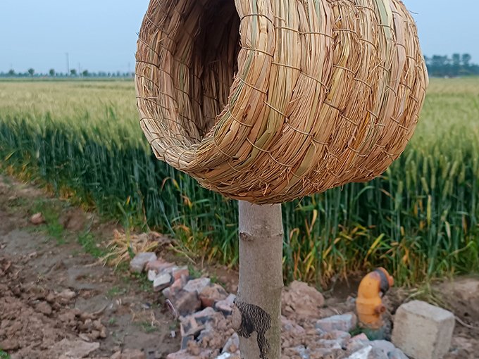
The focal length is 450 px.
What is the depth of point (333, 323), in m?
1.856
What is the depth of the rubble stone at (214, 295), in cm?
203.5
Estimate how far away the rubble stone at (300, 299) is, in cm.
199.9
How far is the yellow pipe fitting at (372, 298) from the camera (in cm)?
193.9
